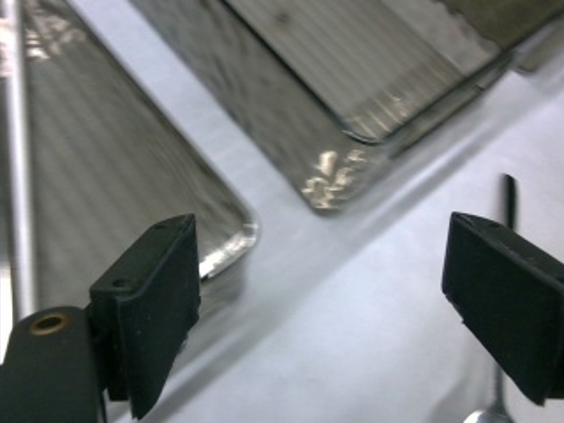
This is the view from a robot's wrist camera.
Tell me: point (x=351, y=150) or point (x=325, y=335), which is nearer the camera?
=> point (x=351, y=150)
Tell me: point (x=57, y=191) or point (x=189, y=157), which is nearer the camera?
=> point (x=189, y=157)
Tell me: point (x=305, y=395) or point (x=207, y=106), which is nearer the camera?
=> point (x=305, y=395)
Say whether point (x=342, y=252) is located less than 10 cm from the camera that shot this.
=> no
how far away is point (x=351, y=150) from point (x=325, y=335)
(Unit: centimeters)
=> 9.3 cm
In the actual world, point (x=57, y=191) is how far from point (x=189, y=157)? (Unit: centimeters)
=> 10.5 cm
